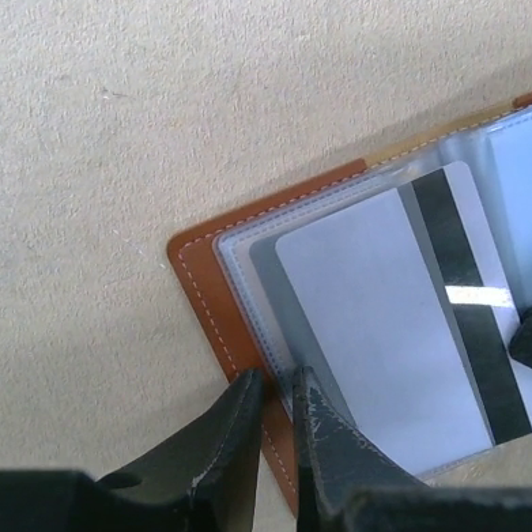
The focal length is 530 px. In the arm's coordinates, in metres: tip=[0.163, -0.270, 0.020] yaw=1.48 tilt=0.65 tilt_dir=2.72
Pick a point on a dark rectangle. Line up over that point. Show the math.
Dark rectangle: pixel (476, 320)
Where the gripper would land: (275, 376)
Error right in the picture ≈ 0.056 m
Error up in the picture ≈ 0.015 m
Picture right, in the arm's axes = (cos(yaw), sin(yaw)) = (cos(1.48), sin(1.48)) = (0.091, 0.996)
Picture up, in the arm's axes = (-sin(yaw), cos(yaw)) = (-0.996, 0.091)
Move = error right × picture right + error up × picture up = 0.056 × (0.091, 0.996) + 0.015 × (-0.996, 0.091) = (-0.010, 0.057) m
Target = tip + move = (0.163, -0.270) + (-0.010, 0.057) = (0.153, -0.213) m
Distance to move = √((-0.010)² + 0.057²) = 0.058 m
Lined up before moving (within 0.02 m)? 0.058 ≥ 0.02, so no
